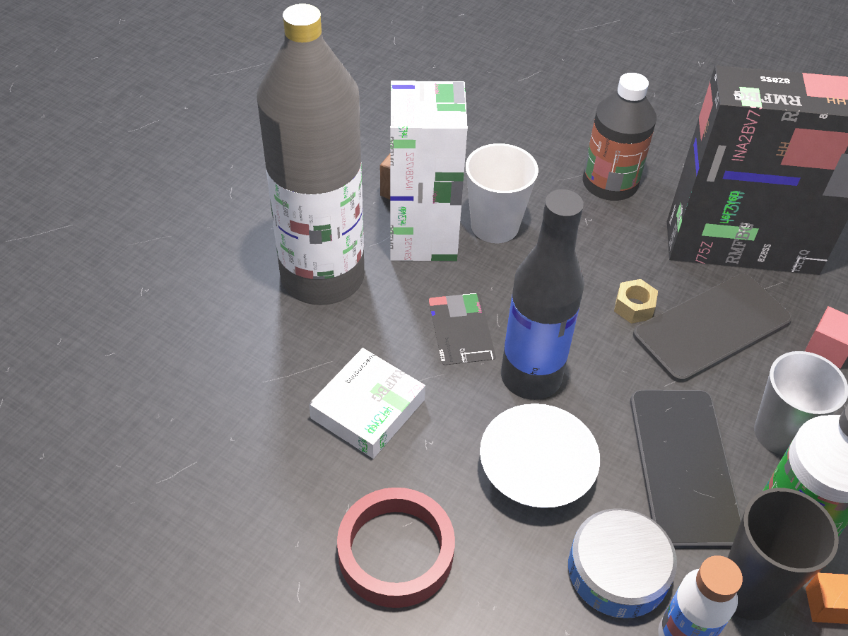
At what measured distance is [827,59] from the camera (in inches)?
50.67

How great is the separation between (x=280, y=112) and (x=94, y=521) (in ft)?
1.258

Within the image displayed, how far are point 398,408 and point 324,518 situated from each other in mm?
118

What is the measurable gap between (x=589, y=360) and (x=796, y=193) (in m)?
0.260

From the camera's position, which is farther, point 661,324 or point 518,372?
point 661,324

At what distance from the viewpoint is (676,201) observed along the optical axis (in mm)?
1045

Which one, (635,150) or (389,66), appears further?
(389,66)

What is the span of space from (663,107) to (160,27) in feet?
2.162

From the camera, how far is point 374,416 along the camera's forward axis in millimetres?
887

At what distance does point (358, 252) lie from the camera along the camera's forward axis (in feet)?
3.206

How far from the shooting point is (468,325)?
0.988 m

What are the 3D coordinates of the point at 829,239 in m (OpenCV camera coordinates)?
(0.414, -0.080, 1.004)

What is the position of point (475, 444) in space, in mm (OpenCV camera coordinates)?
(48, 116, 901)

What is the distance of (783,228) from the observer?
99.9cm

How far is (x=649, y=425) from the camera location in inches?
35.80

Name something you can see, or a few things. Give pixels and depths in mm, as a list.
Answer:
- box [427, 169]: 941 mm
- nut [637, 293]: 1011 mm

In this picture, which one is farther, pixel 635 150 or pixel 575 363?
pixel 635 150

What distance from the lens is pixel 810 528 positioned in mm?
757
